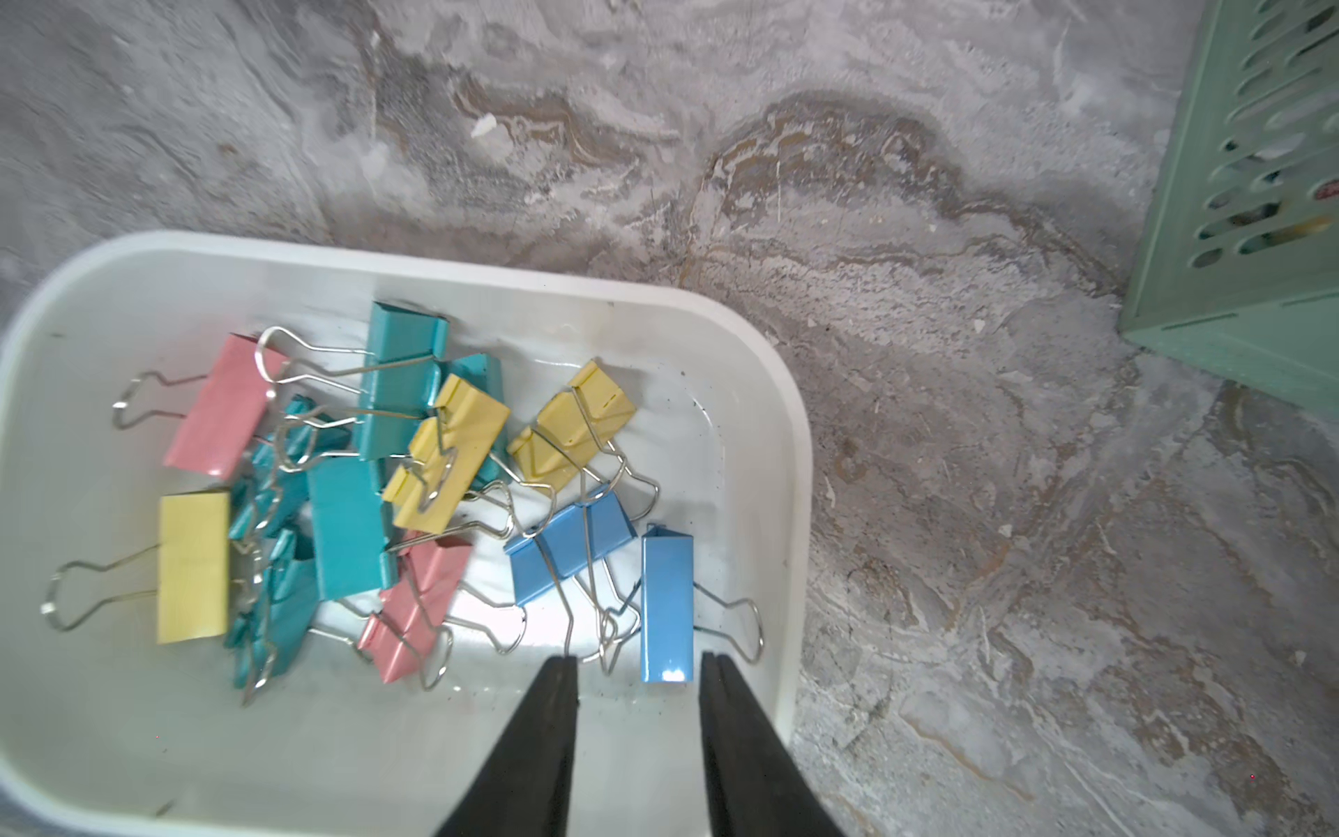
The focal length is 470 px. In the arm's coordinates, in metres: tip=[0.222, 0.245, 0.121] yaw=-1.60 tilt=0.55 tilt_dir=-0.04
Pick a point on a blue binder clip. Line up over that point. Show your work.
Blue binder clip: at (351, 515)
Spot straight below the gripper: (644, 574)
Offset right in the image: about -0.114 m
Offset up in the image: about 0.021 m
Image right, in the arm's axes = (cos(yaw), sin(yaw)) = (cos(-1.60), sin(-1.60)) = (-0.029, -1.000)
Image up, in the arm's axes = (-sin(yaw), cos(yaw)) = (1.000, -0.029)
Move = offset right * image right + offset up * image up = -0.114 * (-0.029, -1.000) + 0.021 * (1.000, -0.029) = (0.024, 0.113) m
Target = tip + move = (0.222, 0.245) + (0.024, 0.113) = (0.246, 0.358) m
Length of the move = sqrt(0.024^2 + 0.113^2) = 0.116 m
Already lined up (within 0.02 m)? 0.116 >= 0.02, so no
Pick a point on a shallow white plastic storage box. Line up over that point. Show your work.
Shallow white plastic storage box: at (137, 748)
Spot straight below the gripper: (644, 574)
Offset right in the image: about -0.169 m
Offset up in the image: about -0.049 m
Image right, in the arm's axes = (cos(yaw), sin(yaw)) = (cos(-1.60), sin(-1.60)) = (-0.029, -1.000)
Image up, in the arm's axes = (-sin(yaw), cos(yaw)) = (1.000, -0.029)
Move = offset right * image right + offset up * image up = -0.169 * (-0.029, -1.000) + (-0.049) * (1.000, -0.029) = (-0.044, 0.170) m
Target = tip + move = (0.222, 0.245) + (-0.044, 0.170) = (0.178, 0.415) m
Length of the move = sqrt((-0.044)^2 + 0.170^2) = 0.176 m
Already lined up (within 0.02 m)? 0.176 >= 0.02, so no
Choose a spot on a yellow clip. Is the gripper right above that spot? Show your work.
Yellow clip: at (471, 413)
Spot straight below the gripper: (644, 574)
Offset right in the image: about -0.064 m
Offset up in the image: about 0.056 m
Image right, in the arm's axes = (cos(yaw), sin(yaw)) = (cos(-1.60), sin(-1.60)) = (-0.029, -1.000)
Image up, in the arm's axes = (-sin(yaw), cos(yaw)) = (1.000, -0.029)
Move = offset right * image right + offset up * image up = -0.064 * (-0.029, -1.000) + 0.056 * (1.000, -0.029) = (0.058, 0.062) m
Target = tip + move = (0.222, 0.245) + (0.058, 0.062) = (0.280, 0.307) m
Length of the move = sqrt(0.058^2 + 0.062^2) = 0.085 m
Lined up (within 0.02 m)? 0.085 >= 0.02, so no
